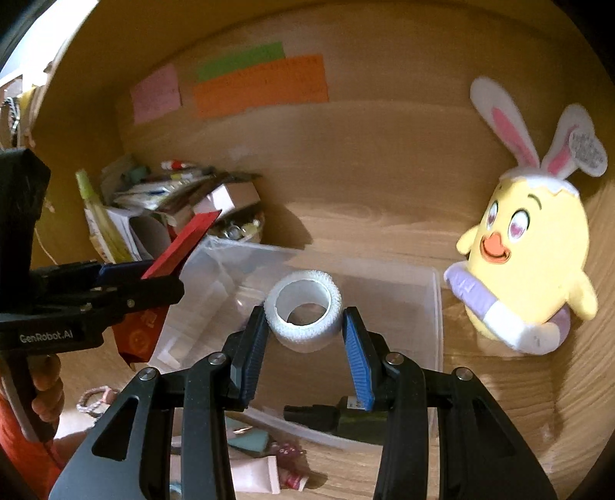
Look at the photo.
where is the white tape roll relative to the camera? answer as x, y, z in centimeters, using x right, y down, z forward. (0.0, 1.7, 12.8)
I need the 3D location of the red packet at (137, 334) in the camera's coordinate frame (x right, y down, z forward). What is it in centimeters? (-10.6, 5.0, 12.0)
